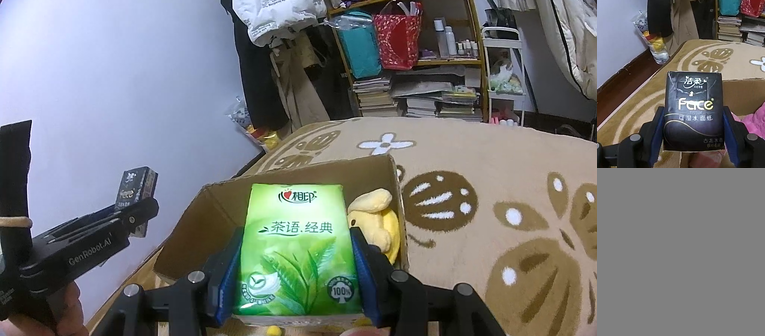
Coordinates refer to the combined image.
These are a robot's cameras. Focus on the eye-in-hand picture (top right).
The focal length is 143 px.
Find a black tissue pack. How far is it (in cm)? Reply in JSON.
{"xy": [694, 111], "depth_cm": 10.4}
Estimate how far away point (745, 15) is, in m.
1.072
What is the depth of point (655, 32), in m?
1.065
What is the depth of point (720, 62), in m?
0.486
